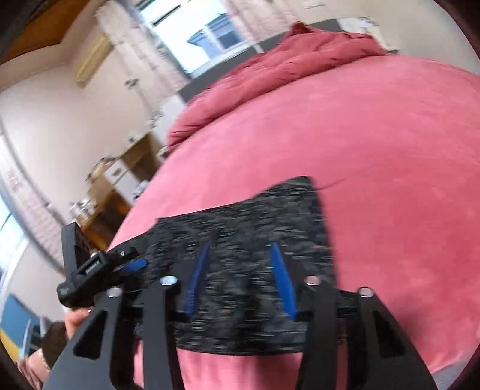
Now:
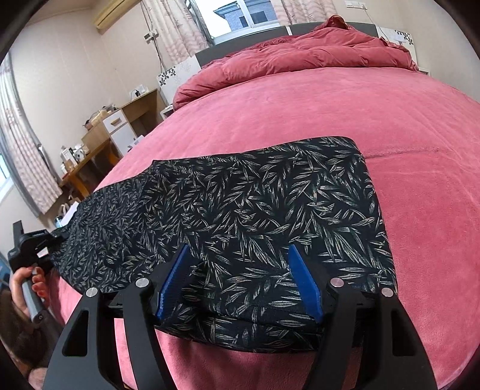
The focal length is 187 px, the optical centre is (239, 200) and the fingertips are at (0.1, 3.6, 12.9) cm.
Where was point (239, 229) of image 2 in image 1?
[226, 273]
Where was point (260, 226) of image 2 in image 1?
[241, 268]
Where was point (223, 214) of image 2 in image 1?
[214, 263]
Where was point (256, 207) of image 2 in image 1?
[236, 254]
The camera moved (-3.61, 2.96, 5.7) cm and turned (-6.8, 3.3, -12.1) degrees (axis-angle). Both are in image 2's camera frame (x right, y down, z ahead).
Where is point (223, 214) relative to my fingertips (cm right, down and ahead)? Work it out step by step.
In image 1: (214, 263)
Lens distortion: too large to triangulate
Depth ~ 16.9 cm
Right of the camera = (x - centre x) * depth / focal length = (223 - 239) * 16.9 / 187 = -1.4 cm
Down from the camera = (y - centre y) * depth / focal length = (214 - 200) * 16.9 / 187 = 1.3 cm
Offset = (right, down, depth) - fingertips = (-1.4, 1.3, 16.9) - (0.1, 3.6, 12.9) = (-1.5, -2.3, 4.0) cm
Between the fingers? no
